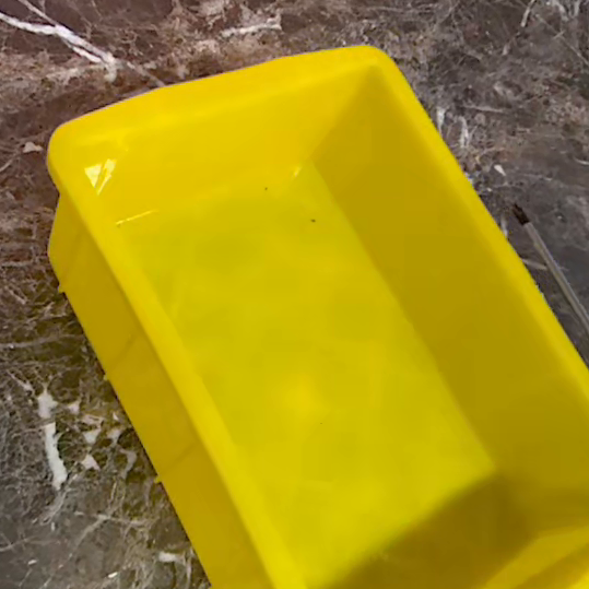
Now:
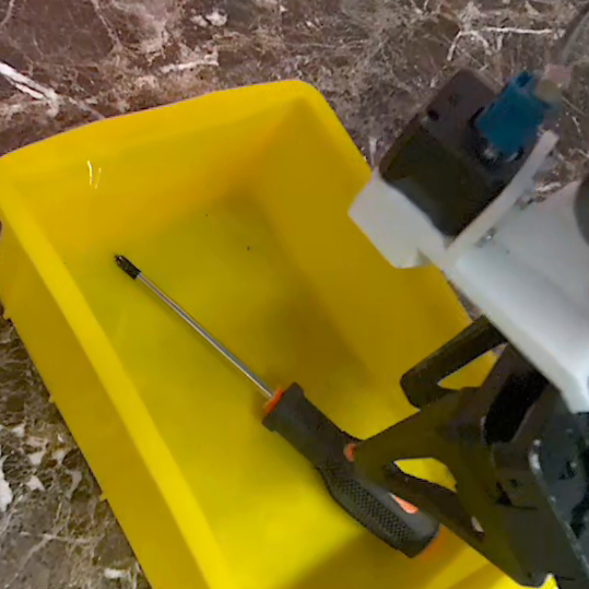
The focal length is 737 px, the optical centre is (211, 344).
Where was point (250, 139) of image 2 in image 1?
[318, 108]
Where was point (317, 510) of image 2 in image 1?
[373, 498]
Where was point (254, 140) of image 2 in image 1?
[321, 110]
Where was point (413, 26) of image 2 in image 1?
out of view
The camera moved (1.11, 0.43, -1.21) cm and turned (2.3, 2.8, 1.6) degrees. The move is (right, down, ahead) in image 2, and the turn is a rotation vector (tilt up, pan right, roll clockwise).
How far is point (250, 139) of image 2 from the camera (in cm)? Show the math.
Match in image 1: (318, 108)
Lens distortion: small, but non-square pixels can throw off triangulation
Depth ≈ 36.4 cm
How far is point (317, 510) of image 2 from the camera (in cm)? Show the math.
Match in image 1: (373, 498)
Lens distortion: small, but non-square pixels can throw off triangulation
Depth ≈ 34.9 cm
